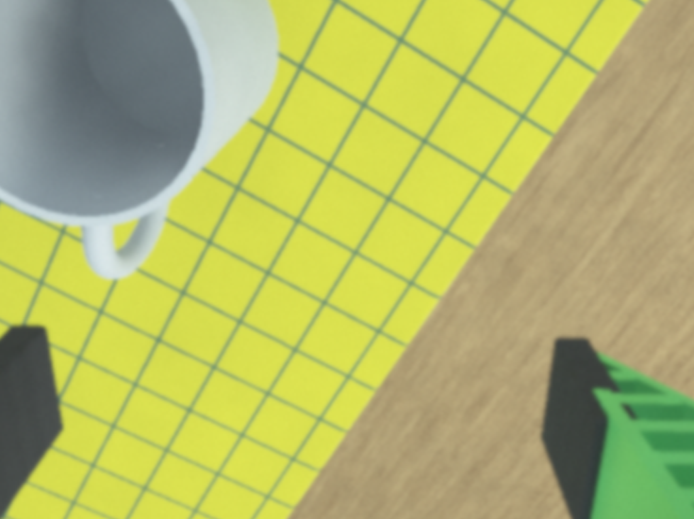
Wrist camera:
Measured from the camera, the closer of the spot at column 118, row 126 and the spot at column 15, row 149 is the spot at column 15, row 149.
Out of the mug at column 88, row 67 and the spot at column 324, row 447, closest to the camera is the mug at column 88, row 67.
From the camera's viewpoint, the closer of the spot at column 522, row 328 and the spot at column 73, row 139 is the spot at column 73, row 139.
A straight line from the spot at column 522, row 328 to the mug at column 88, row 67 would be 1130 mm long.
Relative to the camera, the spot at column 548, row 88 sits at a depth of 304 mm.
